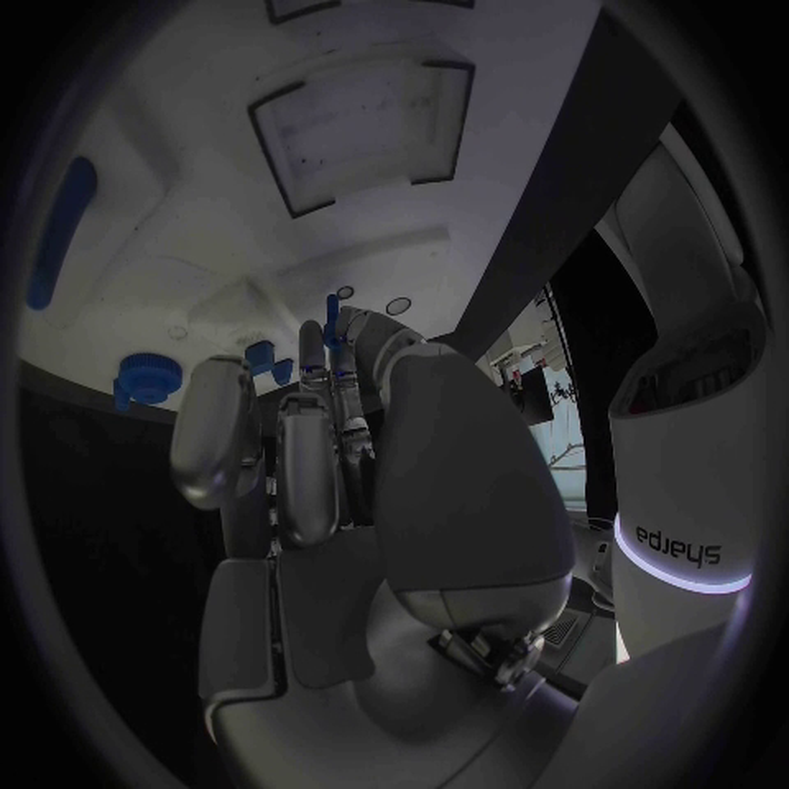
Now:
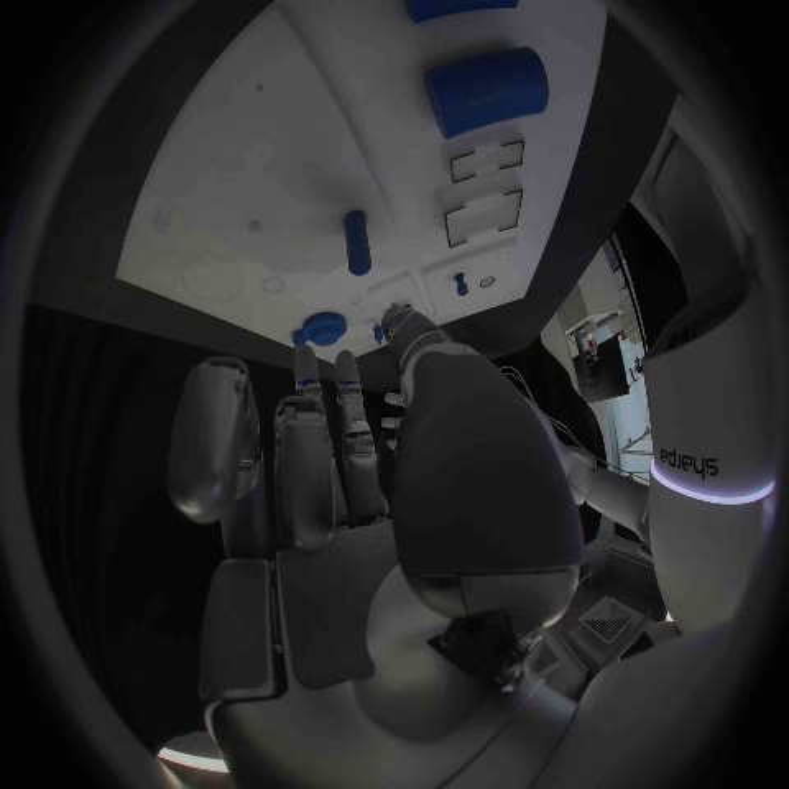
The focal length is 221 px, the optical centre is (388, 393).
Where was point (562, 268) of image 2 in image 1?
[510, 293]
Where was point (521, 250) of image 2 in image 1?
[459, 255]
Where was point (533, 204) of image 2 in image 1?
[489, 159]
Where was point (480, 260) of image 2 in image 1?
[385, 264]
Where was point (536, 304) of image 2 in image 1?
[469, 339]
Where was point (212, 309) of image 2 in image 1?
out of view
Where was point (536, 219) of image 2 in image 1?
[490, 196]
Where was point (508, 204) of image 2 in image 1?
[442, 112]
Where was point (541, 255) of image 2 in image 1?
[487, 269]
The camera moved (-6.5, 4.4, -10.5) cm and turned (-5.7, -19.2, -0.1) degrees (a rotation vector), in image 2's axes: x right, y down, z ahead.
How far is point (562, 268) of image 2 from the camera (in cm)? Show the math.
Same point in image 1: (510, 293)
Lens distortion: too large to triangulate
Estimated depth ≈ 26.3 cm
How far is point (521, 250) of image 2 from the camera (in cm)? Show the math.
Same point in image 1: (459, 255)
Lens distortion: too large to triangulate
Estimated depth ≈ 21.8 cm
